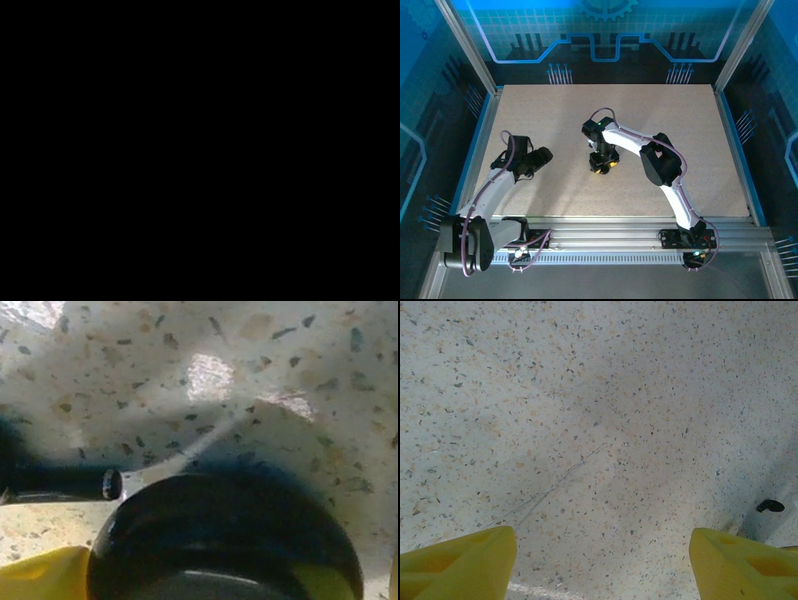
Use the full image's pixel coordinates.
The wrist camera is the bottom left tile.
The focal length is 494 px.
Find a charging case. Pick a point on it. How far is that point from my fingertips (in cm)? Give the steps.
Where the fingertips would meet: pixel (241, 570), depth ≈ 9.3 cm
Charging case: pixel (221, 584), depth ≈ 7.3 cm
Ahead = object depth - fingertip depth = 7.3 - 9.3 = -2.0 cm
Right of the fingertips ≈ -0.3 cm
Down from the fingertips ≈ -0.5 cm
Distance = sqrt(ahead^2 + right^2 + down^2) = sqrt((-2.0)^2 + (-0.3)^2 + (-0.5)^2) = 2.1 cm
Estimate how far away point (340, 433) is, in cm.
8.2
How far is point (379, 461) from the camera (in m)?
0.09
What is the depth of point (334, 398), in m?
0.08
